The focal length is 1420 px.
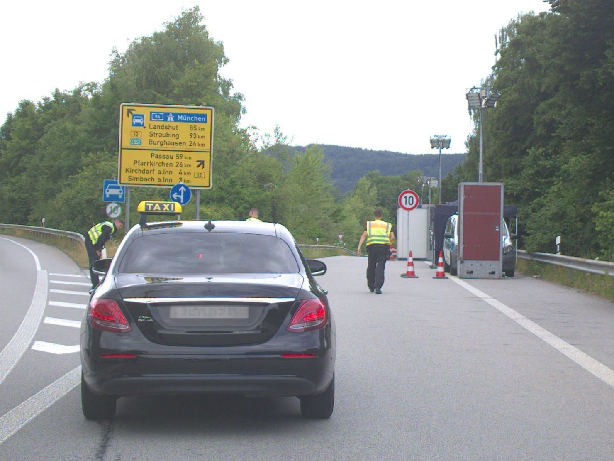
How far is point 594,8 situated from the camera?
40310 mm

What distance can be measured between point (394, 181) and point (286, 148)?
29782mm

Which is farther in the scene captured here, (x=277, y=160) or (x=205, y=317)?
(x=277, y=160)

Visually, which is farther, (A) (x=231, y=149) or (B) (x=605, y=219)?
(A) (x=231, y=149)

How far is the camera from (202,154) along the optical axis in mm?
50709

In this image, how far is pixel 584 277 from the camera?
3600cm

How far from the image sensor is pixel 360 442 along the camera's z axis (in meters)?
9.63

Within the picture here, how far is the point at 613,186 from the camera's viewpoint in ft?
132

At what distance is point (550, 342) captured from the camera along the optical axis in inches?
701

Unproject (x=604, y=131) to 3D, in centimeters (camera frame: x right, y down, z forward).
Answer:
(862, -283, 4108)

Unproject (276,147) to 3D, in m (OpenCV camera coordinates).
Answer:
(-1.38, -3.66, 63.03)

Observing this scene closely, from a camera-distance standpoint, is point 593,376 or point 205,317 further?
point 593,376

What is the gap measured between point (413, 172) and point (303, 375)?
31.5 m

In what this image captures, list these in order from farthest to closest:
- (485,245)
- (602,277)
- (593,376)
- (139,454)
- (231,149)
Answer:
(231,149) → (485,245) → (602,277) → (593,376) → (139,454)

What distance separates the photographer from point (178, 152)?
166 ft

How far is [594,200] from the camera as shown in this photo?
4364 cm

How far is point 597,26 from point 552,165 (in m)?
16.0

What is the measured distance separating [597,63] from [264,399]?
3393 cm

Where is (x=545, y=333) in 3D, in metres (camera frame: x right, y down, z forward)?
(3.24, 1.39, 19.27)

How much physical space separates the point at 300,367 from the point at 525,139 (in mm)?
51073

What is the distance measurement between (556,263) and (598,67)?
5.93 meters

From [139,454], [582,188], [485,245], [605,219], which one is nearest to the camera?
[139,454]

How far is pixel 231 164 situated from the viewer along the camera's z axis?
199ft
